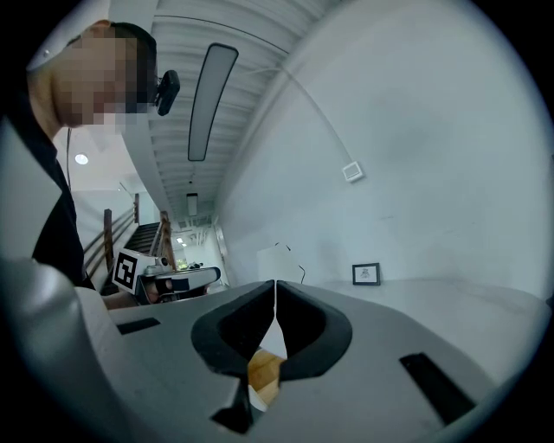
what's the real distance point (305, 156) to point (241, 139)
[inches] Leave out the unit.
46.1

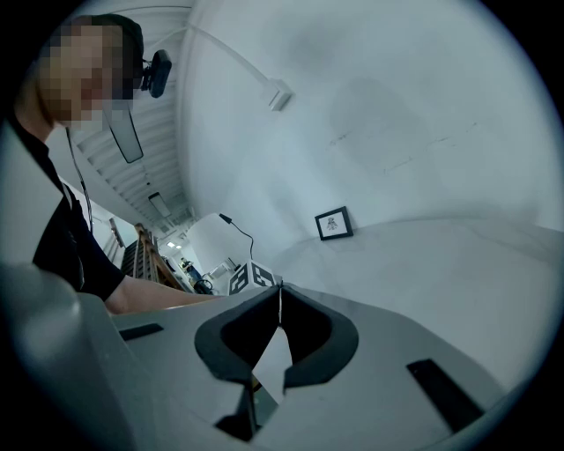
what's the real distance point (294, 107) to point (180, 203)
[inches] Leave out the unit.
153.1

